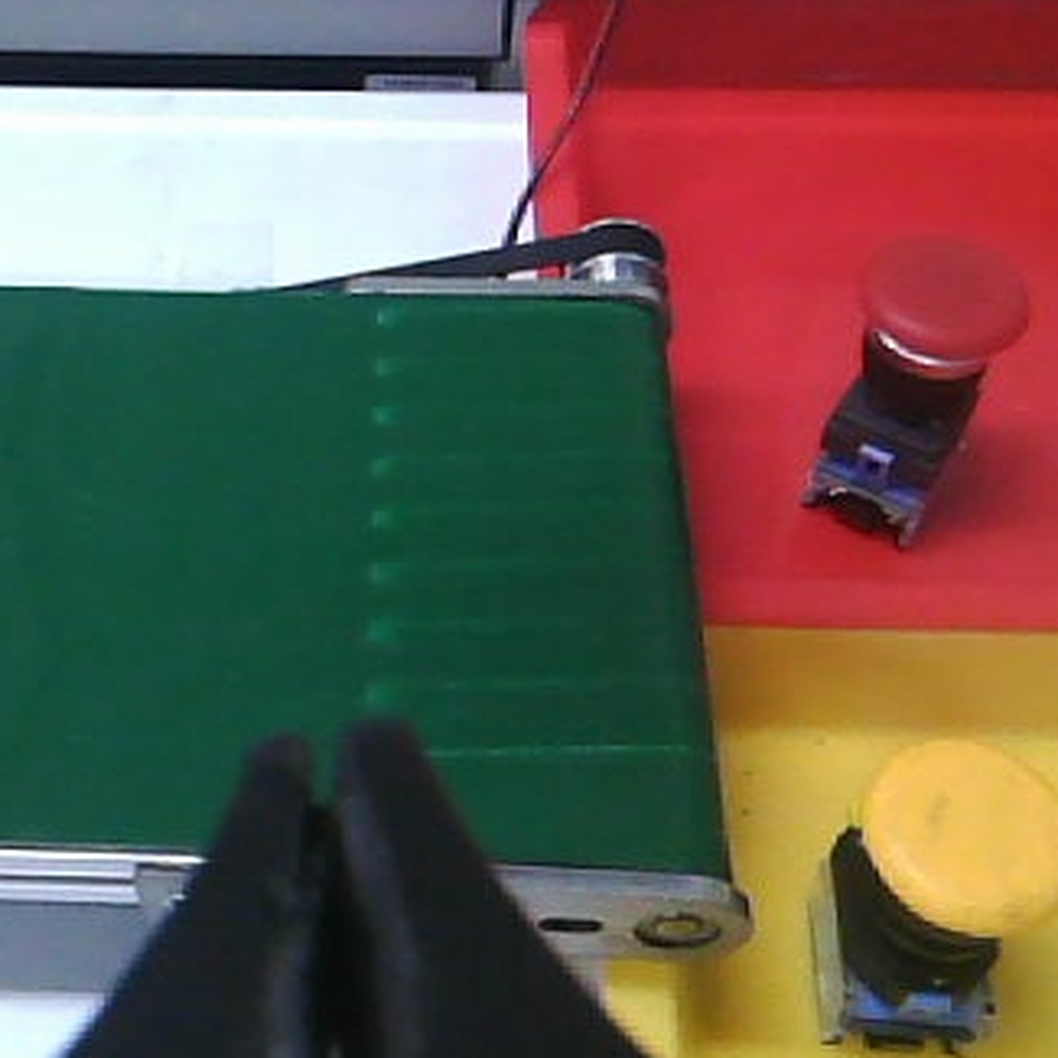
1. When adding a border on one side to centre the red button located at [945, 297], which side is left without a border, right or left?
Left.
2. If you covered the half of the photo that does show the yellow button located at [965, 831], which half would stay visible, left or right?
Left.
